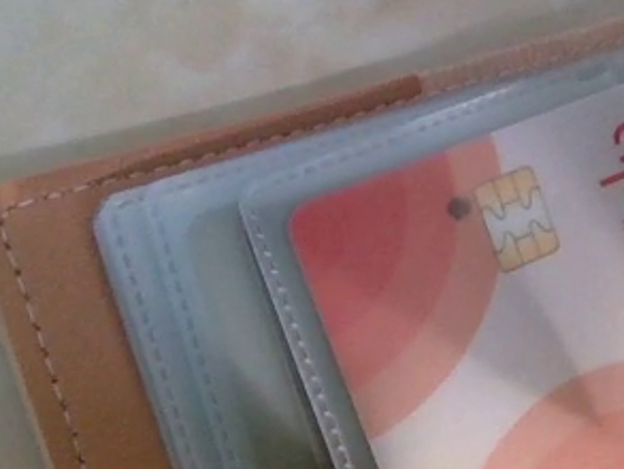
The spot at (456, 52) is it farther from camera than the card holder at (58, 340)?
yep
